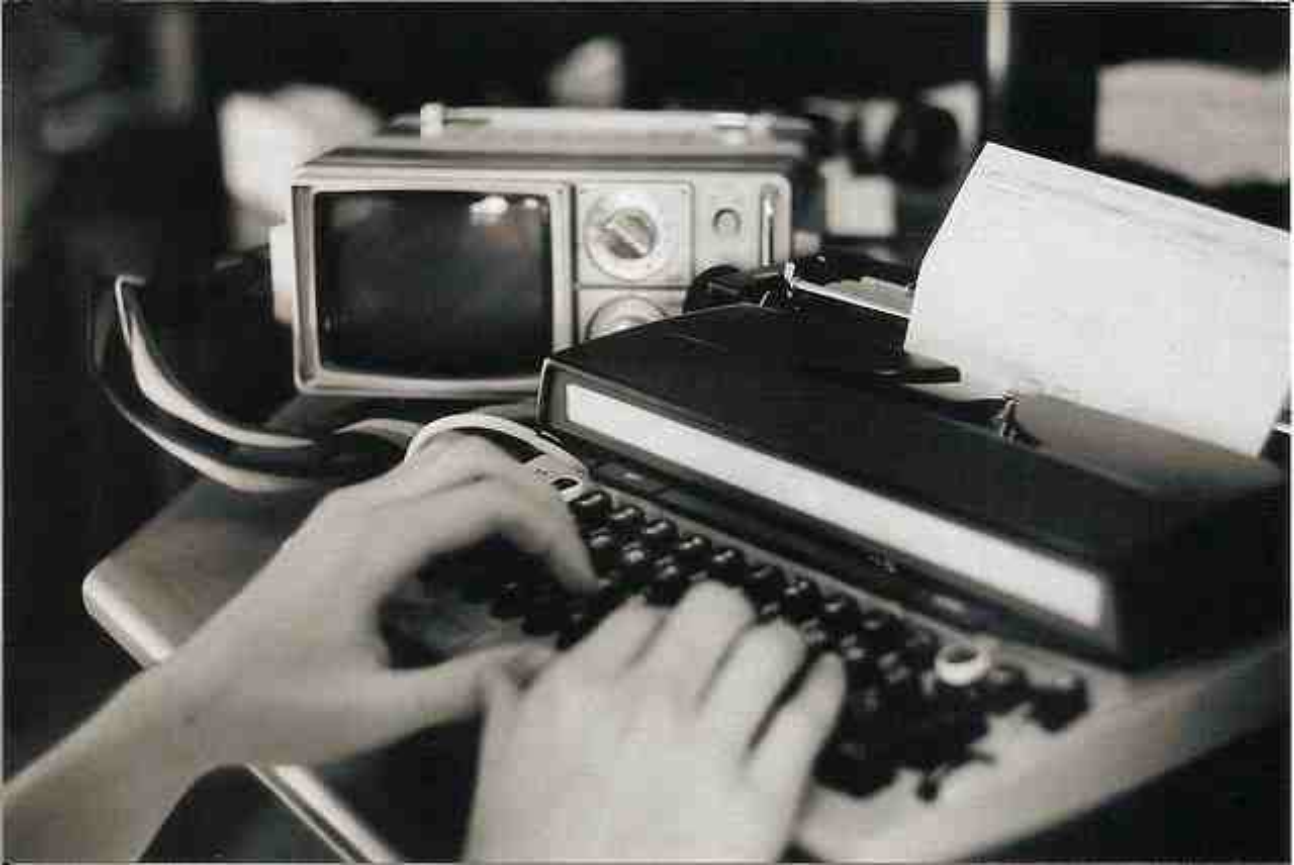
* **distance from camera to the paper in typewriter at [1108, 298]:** 117.9 cm.
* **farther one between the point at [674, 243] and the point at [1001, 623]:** The point at [674, 243].
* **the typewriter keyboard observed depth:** 102.7 cm.
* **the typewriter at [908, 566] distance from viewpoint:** 107.1 cm.
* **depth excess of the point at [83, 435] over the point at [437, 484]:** 37.1 cm.
